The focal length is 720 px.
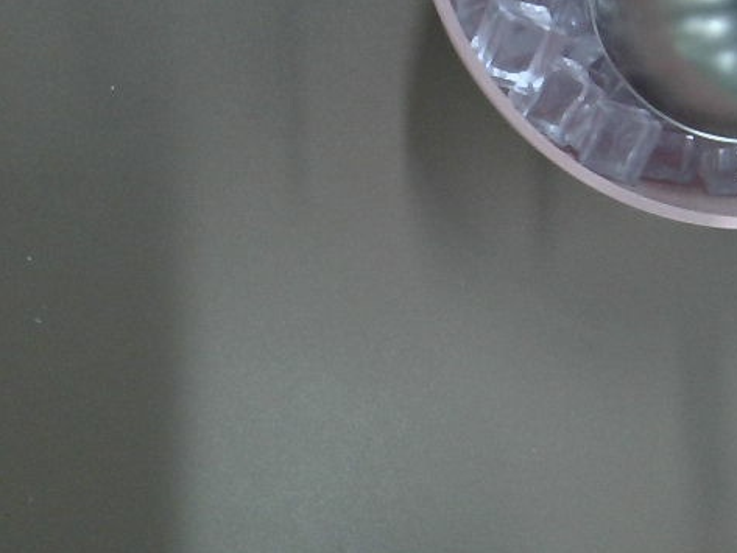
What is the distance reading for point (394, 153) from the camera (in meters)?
0.290

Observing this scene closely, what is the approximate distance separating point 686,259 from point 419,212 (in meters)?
0.116

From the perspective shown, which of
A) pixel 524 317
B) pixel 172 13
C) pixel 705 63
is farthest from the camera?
pixel 524 317

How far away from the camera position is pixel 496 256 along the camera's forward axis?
0.298 metres

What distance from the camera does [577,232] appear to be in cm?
29.7

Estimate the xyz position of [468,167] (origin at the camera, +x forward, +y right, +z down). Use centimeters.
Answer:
(29.2, 4.1, -4.5)

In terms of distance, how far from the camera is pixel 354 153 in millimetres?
289

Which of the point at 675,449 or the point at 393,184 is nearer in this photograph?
the point at 393,184

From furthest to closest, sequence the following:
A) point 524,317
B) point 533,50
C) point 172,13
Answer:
point 524,317 → point 172,13 → point 533,50

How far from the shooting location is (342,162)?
0.951 ft

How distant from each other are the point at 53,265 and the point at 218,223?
67 mm

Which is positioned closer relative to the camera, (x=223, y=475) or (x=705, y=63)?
(x=705, y=63)

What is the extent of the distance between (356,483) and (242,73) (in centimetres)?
17.5

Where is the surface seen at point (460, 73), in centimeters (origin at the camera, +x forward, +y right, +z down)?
(28.6, 3.7, -8.2)

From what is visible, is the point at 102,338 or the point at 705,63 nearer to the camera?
the point at 705,63

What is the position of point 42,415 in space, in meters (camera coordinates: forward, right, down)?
(0.300, -0.132, 0.056)

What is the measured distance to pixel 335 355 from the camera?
30.1 centimetres

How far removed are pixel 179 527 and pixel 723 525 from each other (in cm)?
23.7

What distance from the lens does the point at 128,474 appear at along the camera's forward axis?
305 millimetres

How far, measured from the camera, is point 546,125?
22.4cm

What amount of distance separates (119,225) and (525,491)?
203mm

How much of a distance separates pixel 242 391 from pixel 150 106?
0.120 meters

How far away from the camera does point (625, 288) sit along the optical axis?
0.302 metres
